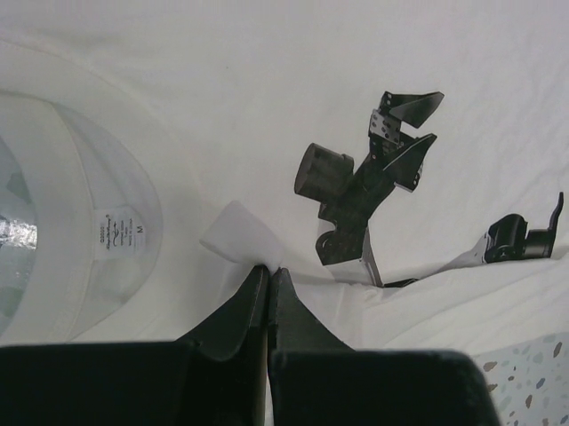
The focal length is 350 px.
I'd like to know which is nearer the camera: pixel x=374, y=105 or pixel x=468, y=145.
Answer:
Pixel x=374, y=105
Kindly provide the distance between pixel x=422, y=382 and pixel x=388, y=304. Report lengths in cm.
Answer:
27.3 cm
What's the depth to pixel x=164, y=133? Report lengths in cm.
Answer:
20.0 cm
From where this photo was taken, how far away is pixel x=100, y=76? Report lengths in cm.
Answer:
18.1 cm
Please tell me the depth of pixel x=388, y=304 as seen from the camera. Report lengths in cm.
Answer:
28.9 cm
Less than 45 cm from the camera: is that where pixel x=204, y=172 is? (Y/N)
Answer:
Y
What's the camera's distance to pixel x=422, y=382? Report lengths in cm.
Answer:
3.1 cm
